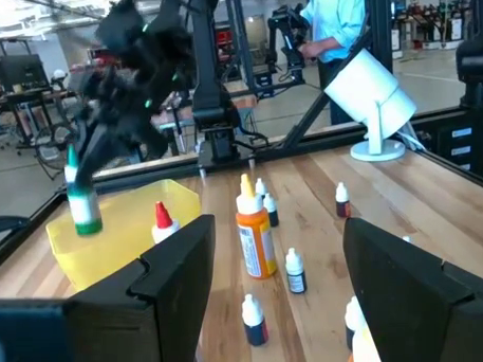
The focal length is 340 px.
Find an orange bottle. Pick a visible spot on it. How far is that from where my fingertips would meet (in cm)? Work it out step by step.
Where the fingertips would meet: at (286, 235), depth ~ 11.0 cm
Orange bottle: at (251, 215), depth ~ 36.4 cm
Forward = object depth - fingertip depth = 36.4 - 11.0 = 25.4 cm
Right of the fingertips ~ -1.4 cm
Down from the fingertips ~ 2.3 cm
Straight-line distance = sqrt(forward**2 + right**2 + down**2) = sqrt(25.4**2 + (-1.4)**2 + 2.3**2) = 25.5 cm
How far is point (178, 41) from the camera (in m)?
0.499
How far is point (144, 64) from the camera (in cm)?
45.4
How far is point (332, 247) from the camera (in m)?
0.425
